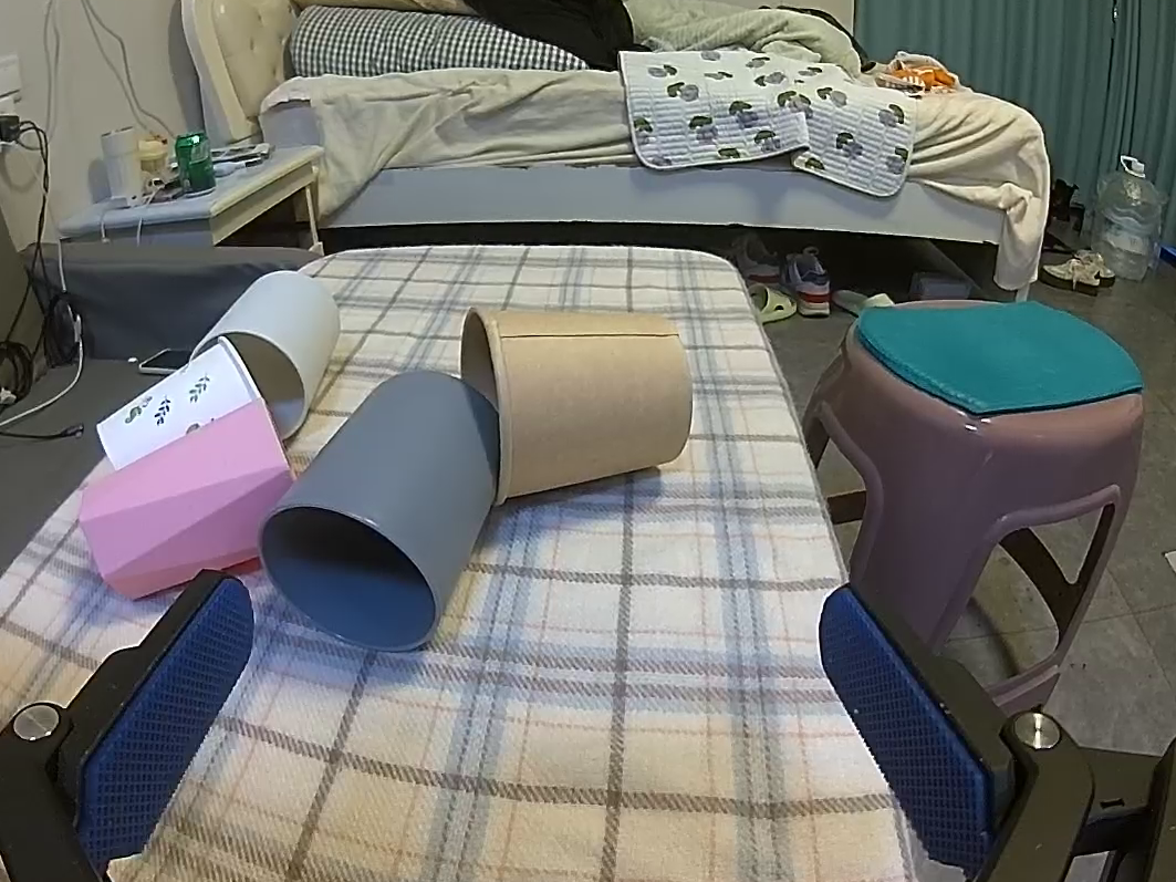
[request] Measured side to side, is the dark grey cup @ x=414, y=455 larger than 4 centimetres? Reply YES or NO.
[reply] YES.
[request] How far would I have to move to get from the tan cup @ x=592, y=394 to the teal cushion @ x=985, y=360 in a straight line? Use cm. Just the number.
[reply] 42.2
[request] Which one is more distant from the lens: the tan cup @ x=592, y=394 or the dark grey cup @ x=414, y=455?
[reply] tan cup
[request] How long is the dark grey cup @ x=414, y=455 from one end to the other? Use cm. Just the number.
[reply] 11.4
